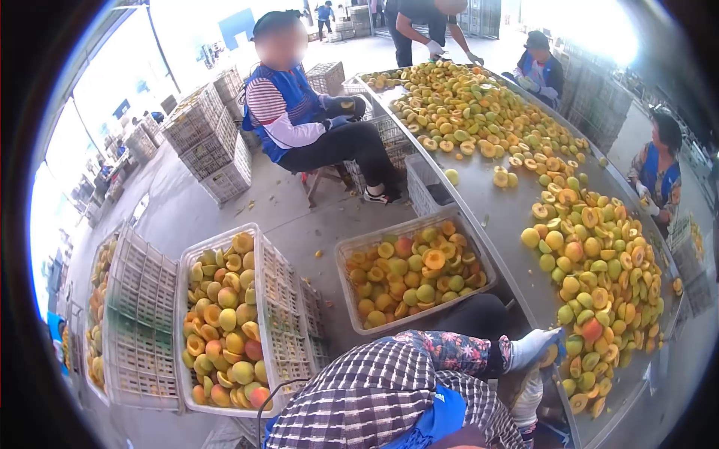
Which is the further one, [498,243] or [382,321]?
[382,321]

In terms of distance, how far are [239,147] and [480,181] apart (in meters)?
1.66

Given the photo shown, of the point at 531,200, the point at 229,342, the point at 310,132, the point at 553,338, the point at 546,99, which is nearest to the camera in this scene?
the point at 553,338

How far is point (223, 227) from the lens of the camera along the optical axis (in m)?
1.50

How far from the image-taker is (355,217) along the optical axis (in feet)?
4.23

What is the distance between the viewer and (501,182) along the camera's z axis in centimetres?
75.7

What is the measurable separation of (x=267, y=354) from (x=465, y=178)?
0.85m

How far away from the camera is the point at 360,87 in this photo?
66.78 inches

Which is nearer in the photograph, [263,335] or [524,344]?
[524,344]

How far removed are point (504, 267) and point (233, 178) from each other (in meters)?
1.69

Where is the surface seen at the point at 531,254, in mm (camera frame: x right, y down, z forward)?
(479, 71, 620)

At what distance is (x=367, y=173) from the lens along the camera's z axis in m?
1.12

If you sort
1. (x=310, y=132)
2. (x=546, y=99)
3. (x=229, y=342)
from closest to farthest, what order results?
(x=229, y=342), (x=310, y=132), (x=546, y=99)

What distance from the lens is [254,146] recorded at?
1709 millimetres

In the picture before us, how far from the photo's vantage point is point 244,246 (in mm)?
582

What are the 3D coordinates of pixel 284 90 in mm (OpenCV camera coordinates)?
(-386, -566, 730)

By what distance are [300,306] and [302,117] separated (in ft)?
2.54

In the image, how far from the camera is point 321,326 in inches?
35.59

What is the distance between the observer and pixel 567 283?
1.660 feet

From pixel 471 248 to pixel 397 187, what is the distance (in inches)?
21.45

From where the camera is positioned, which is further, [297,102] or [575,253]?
[297,102]

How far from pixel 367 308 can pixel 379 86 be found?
4.262ft

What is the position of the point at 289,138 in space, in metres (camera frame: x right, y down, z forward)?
(-0.363, -0.371, 0.806)
